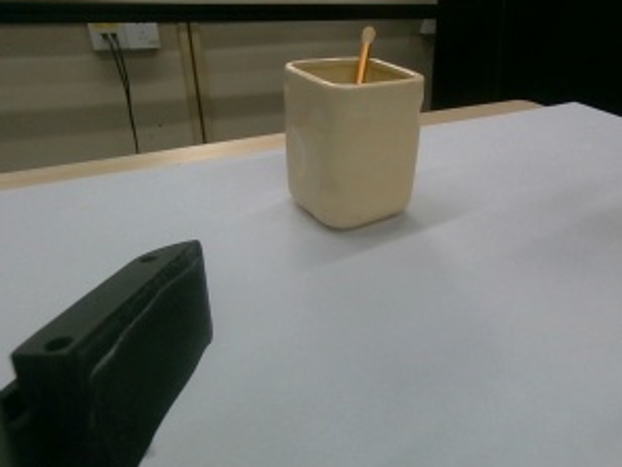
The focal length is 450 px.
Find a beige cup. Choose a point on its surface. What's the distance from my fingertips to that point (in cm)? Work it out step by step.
Where the fingertips would meet: pixel (415, 257), depth ≈ 11.4 cm
Beige cup: pixel (351, 121), depth ≈ 29.3 cm
Forward = object depth − fingertip depth = 29.3 − 11.4 = 17.9 cm
Right of the fingertips ≈ -2.6 cm
Down from the fingertips ≈ -7.6 cm
Straight-line distance = √(forward² + right² + down²) = √(17.9² + (-2.6)² + (-7.6)²) = 19.6 cm
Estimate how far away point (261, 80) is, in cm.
154.1
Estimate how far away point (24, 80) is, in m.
1.14
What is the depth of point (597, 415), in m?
0.21
